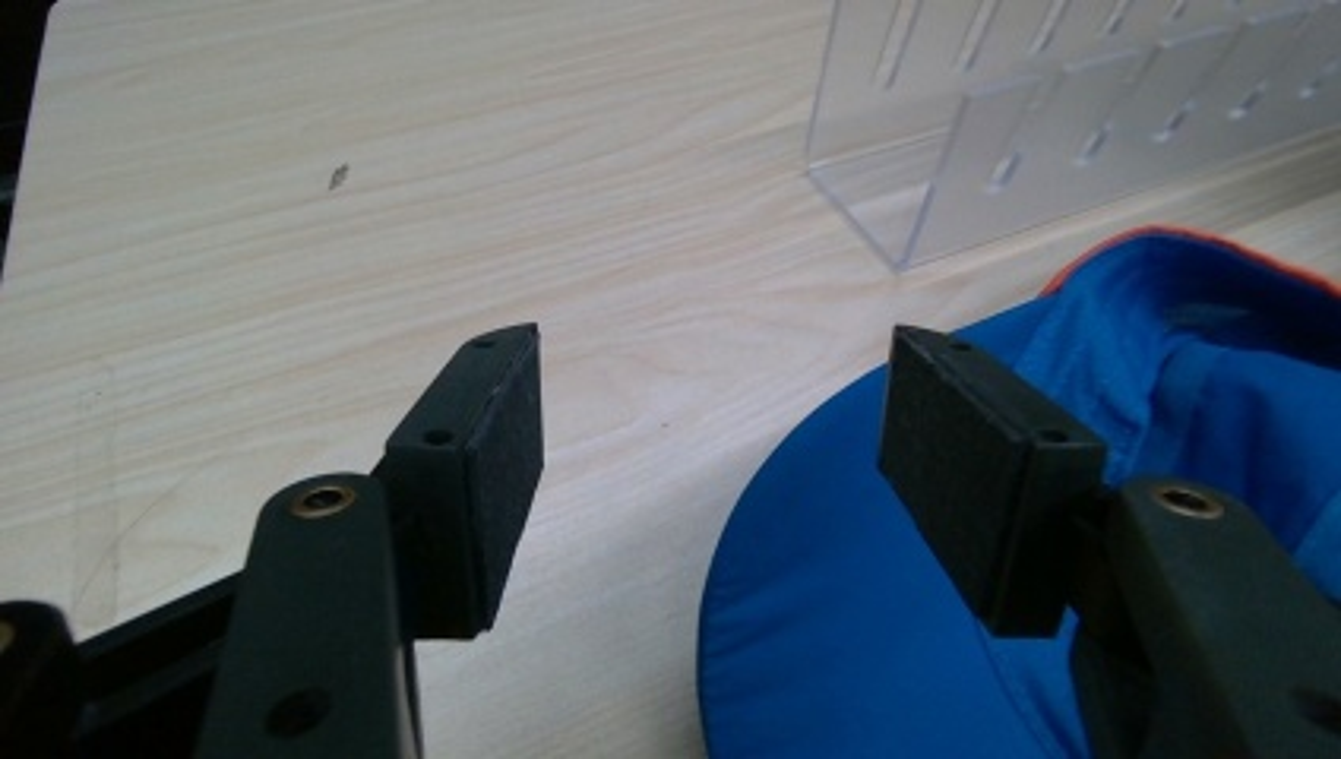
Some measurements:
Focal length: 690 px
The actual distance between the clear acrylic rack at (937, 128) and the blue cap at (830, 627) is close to 9 in.
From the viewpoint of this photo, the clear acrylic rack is 11 in away.
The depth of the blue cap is 6 in.
